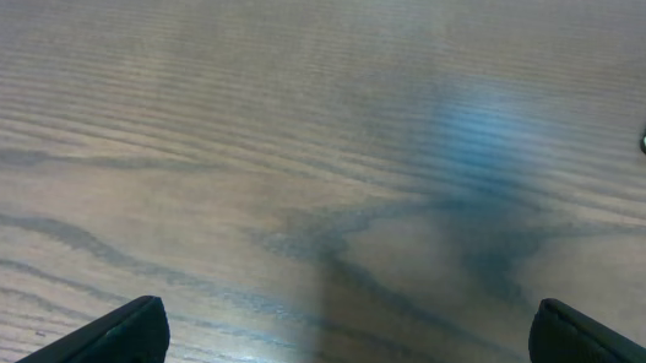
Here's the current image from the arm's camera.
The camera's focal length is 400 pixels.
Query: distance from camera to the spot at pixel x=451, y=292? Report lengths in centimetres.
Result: roughly 20 centimetres
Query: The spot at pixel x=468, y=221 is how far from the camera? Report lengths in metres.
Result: roughly 0.21 metres
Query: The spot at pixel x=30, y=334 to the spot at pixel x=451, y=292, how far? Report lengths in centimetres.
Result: roughly 22 centimetres
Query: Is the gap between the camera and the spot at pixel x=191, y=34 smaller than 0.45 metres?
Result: yes
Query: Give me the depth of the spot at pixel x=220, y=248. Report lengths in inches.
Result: roughly 9 inches
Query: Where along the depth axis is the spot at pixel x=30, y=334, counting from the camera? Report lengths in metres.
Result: roughly 0.22 metres
